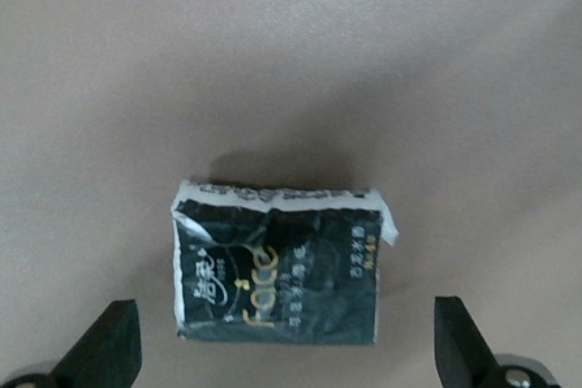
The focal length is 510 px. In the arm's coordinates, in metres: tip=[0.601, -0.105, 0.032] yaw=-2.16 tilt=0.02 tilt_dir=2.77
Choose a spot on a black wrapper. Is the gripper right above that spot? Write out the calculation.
Black wrapper: pixel (277, 263)
Going straight down, the gripper lands at: (290, 286)
Gap right in the picture ≈ -0.004 m
Gap up in the picture ≈ 0.008 m
Picture right, in the arm's axes = (cos(yaw), sin(yaw)) = (cos(-2.16), sin(-2.16)) = (-0.556, -0.831)
Picture up, in the arm's axes = (-sin(yaw), cos(yaw)) = (0.831, -0.556)
Move = gap right × picture right + gap up × picture up = -0.004 × (-0.556, -0.831) + 0.008 × (0.831, -0.556) = (0.009, -0.001) m
New position = tip + move = (0.601, -0.105) + (0.009, -0.001) = (0.610, -0.106) m
Length of the move = √(0.009² + (-0.001)²) = 0.009 m
Lined up (within 0.02 m)? 0.009 < 0.02, so yes
